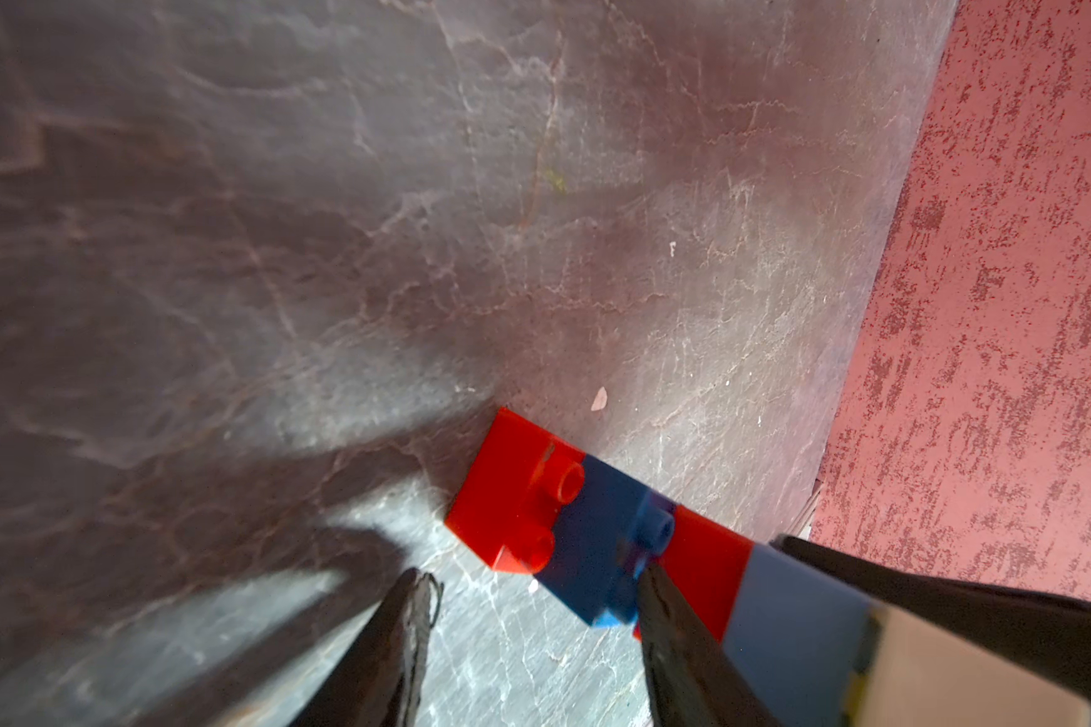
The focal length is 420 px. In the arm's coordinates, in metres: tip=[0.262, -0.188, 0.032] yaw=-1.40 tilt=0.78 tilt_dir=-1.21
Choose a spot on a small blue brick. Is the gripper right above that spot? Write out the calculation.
Small blue brick: at (612, 530)
Spot straight below the gripper: (521, 579)
Error right in the picture: about 0.018 m
Error up in the picture: about 0.010 m
Picture right, in the arm's axes = (cos(yaw), sin(yaw)) = (cos(-1.40), sin(-1.40)) = (0.170, -0.985)
Picture up, in the arm's axes = (-sin(yaw), cos(yaw)) = (0.985, 0.170)
Move = error right * picture right + error up * picture up = 0.018 * (0.170, -0.985) + 0.010 * (0.985, 0.170) = (0.013, -0.016) m
Goal = tip + move = (0.262, -0.188) + (0.013, -0.016) = (0.275, -0.204) m
Distance to move = sqrt(0.013^2 + (-0.016)^2) = 0.021 m
Lined up (within 0.02 m)? 0.021 >= 0.02, so no
